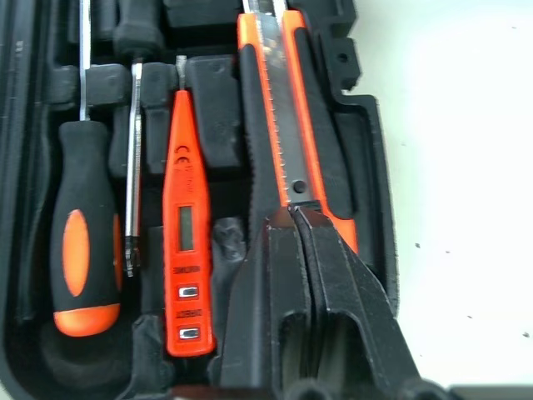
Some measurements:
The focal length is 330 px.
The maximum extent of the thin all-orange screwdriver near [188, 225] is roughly 12 centimeters.
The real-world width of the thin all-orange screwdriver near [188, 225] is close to 2 centimeters.
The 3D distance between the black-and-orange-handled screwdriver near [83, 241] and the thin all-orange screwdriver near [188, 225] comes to 4 centimeters.
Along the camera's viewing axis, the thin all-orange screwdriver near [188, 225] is 12 centimeters out.
